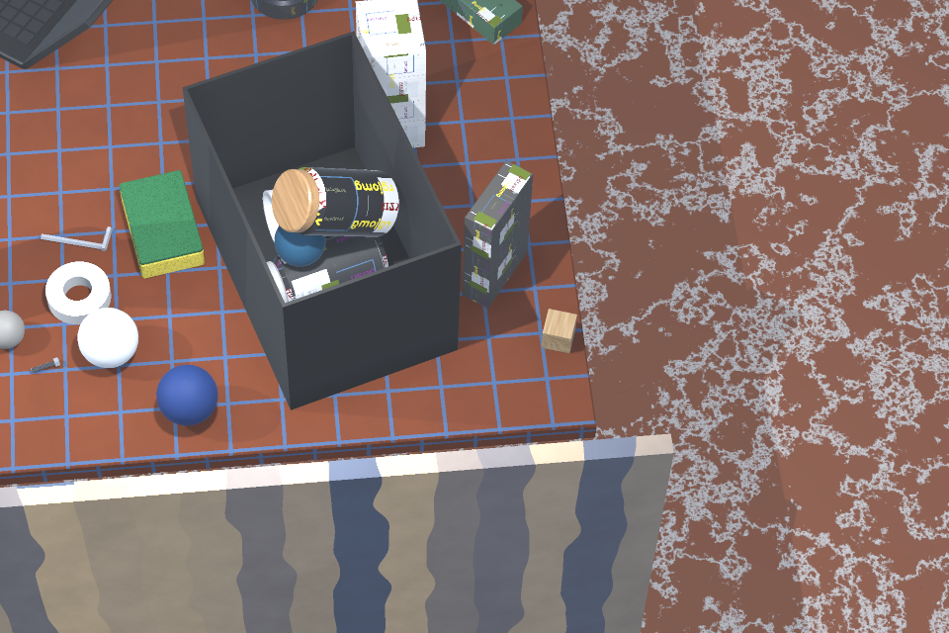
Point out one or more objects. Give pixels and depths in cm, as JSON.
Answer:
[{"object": "jar", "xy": [335, 202], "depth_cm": 281.7}]

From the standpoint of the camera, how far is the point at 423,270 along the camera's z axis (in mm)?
2761

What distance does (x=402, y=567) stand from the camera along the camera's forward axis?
99.99 inches

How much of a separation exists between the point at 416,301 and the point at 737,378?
3.240ft

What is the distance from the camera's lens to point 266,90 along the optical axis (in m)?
2.905

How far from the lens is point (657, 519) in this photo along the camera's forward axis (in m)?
2.507

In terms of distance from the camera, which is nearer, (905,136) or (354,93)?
(354,93)

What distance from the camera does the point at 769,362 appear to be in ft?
12.156

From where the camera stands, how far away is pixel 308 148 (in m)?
3.034

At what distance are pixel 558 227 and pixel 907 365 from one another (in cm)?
87.3

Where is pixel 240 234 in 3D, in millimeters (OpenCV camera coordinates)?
(-249, -87, 2806)

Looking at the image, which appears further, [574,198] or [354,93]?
[574,198]

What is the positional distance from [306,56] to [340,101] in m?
0.110

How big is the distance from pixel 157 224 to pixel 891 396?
1199 millimetres

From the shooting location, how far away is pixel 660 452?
239.1 cm

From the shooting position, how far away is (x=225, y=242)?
292.7 centimetres

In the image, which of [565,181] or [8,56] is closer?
[8,56]

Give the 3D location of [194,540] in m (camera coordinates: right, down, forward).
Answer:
(-0.260, 0.208, 2.444)
